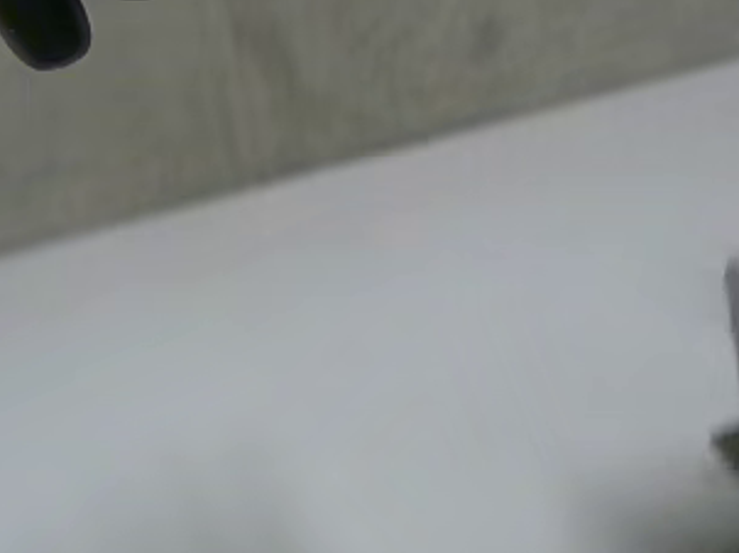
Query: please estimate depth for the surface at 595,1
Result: Approx. 79.6 centimetres
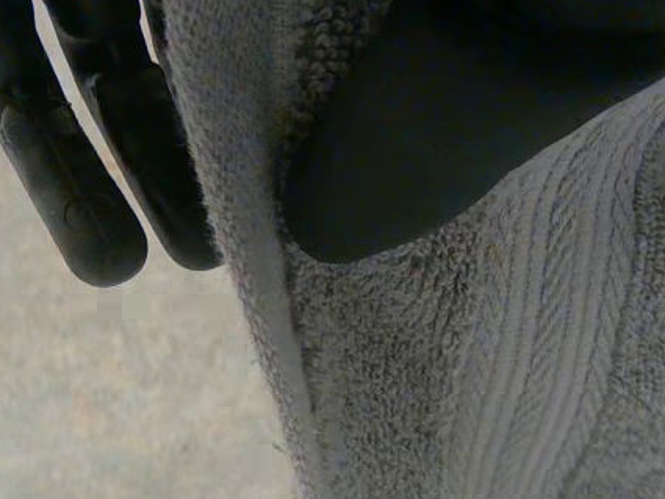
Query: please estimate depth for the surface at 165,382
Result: Approx. 66.0 centimetres
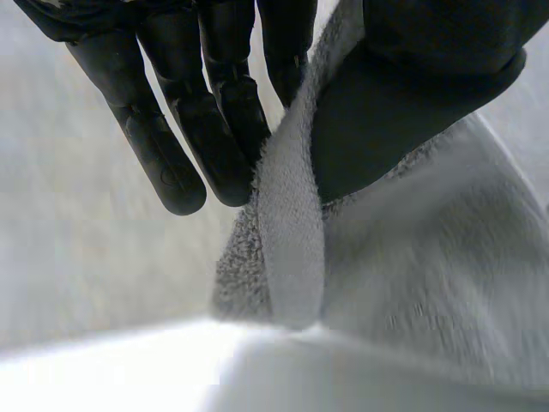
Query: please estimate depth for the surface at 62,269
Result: Approx. 53.4 centimetres
